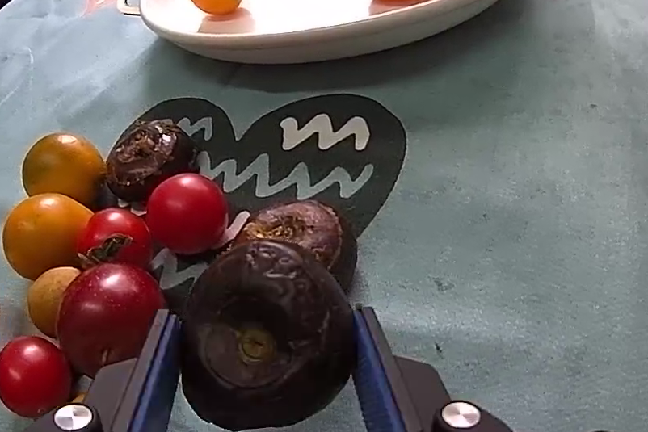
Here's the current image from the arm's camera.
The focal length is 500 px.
Question: Can the hand, opened 1.9 centimetres, get around the dark brown wrinkled fruit located at x=268, y=341?
Answer: no

Question: The white plate and the dark brown wrinkled fruit located at x=268, y=341: which is further from the camera?
Answer: the white plate

